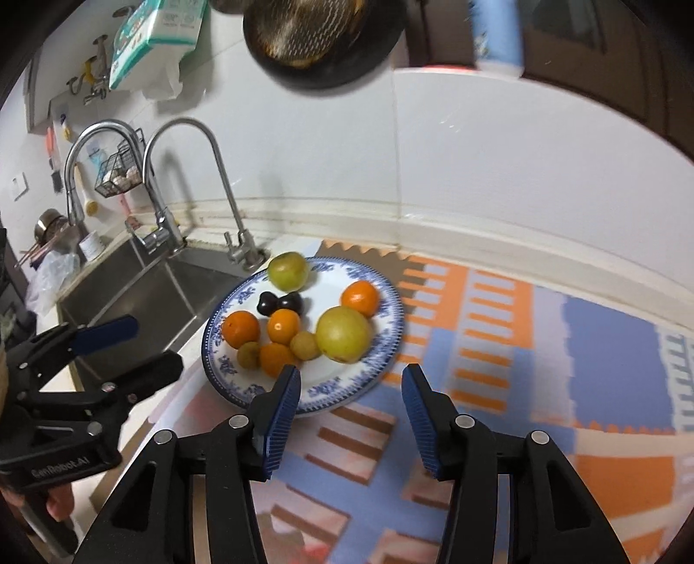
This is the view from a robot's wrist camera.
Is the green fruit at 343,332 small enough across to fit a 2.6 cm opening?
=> no
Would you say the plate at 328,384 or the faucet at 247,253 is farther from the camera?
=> faucet
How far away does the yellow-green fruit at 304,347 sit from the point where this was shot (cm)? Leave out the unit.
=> 23.5
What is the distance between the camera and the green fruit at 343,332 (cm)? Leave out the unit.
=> 21.8
